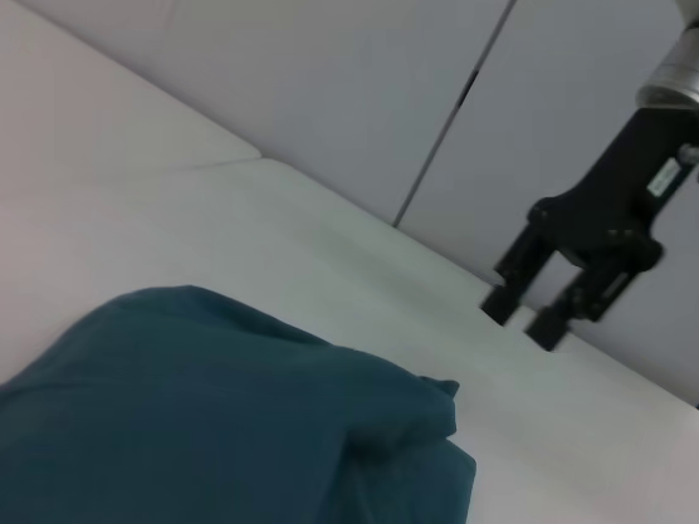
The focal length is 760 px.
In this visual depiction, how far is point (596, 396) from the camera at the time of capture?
717 mm

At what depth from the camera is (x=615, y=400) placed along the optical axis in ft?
2.39

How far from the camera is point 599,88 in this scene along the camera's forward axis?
0.79 m

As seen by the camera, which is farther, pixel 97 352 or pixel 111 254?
pixel 111 254

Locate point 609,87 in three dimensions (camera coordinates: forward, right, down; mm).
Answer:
(788, 265, -179)

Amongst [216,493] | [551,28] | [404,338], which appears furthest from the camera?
[551,28]

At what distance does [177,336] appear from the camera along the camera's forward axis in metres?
0.48

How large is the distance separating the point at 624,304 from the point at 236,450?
0.56m

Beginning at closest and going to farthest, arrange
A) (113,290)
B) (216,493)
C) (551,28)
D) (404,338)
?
(216,493) < (113,290) < (404,338) < (551,28)

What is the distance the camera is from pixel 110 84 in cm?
90.7

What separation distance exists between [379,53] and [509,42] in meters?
0.15

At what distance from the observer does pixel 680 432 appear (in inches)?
28.65

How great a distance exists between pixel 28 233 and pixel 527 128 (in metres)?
0.52

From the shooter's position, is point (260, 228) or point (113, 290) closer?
point (113, 290)

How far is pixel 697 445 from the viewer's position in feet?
2.36

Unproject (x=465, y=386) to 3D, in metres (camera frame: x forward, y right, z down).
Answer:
(0.615, 0.093, 0.100)

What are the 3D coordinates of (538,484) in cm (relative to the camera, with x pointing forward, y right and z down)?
(53.2, 13.0, 15.3)

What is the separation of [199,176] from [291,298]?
217 millimetres

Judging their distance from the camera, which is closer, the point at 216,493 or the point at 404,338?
the point at 216,493

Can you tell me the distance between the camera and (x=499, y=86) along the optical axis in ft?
2.72

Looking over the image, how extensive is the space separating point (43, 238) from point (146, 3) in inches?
21.42

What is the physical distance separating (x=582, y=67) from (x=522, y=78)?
0.202 ft

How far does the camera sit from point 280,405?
0.45m
